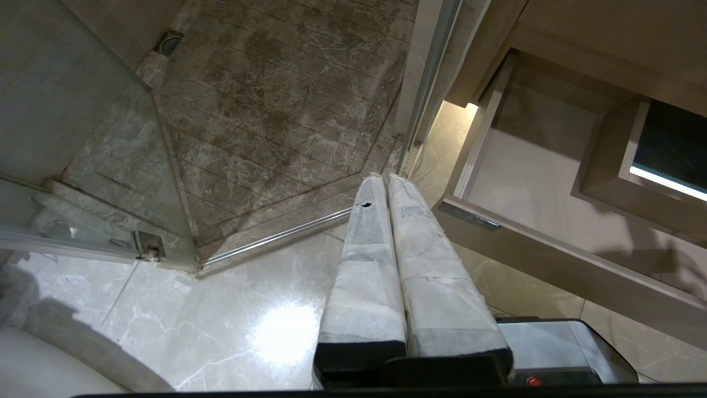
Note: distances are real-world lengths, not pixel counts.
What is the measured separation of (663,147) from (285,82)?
942 millimetres

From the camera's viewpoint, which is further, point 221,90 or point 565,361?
point 221,90

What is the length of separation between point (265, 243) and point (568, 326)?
2.329 ft

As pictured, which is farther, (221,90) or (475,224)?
(221,90)

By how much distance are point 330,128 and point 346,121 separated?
0.168 ft

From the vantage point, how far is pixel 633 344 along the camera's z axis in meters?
0.921

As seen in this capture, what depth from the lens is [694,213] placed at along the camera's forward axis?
0.641 metres

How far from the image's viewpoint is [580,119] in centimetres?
77.5

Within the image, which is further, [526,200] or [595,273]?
[526,200]

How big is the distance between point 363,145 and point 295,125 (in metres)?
0.200

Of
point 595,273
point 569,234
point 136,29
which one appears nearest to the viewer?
point 595,273

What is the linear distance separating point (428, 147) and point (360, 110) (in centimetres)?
22.0

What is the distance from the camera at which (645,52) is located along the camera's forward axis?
526 mm

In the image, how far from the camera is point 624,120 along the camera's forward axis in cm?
66.8

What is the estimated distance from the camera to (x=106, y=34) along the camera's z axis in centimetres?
90.7

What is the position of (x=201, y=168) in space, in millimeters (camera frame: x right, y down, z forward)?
(-399, -91, 963)

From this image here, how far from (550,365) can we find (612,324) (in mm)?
392

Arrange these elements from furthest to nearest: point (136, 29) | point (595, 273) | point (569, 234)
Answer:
point (136, 29), point (569, 234), point (595, 273)

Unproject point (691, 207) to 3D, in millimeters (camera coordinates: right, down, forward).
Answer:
(601, 9, 620)

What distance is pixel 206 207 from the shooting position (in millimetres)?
940

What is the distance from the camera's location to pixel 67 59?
70.7 centimetres

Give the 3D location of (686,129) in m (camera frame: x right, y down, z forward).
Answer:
(0.711, -0.153, 0.744)

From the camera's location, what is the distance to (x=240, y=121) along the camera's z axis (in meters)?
1.001
